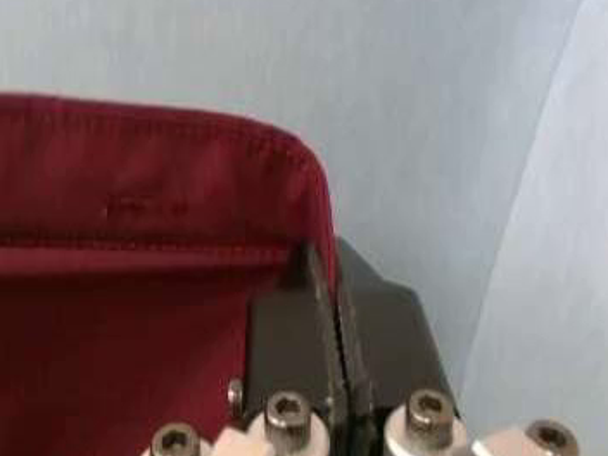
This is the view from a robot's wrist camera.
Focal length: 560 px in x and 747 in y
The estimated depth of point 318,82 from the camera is 15.2 inches.
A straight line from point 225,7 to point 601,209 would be 9.6 inches long.
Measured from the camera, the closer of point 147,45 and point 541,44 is point 541,44.
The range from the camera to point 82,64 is 16.7 inches.
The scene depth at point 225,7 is 15.0 inches.
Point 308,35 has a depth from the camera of 14.8 inches.
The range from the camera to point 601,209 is 10.4 inches.
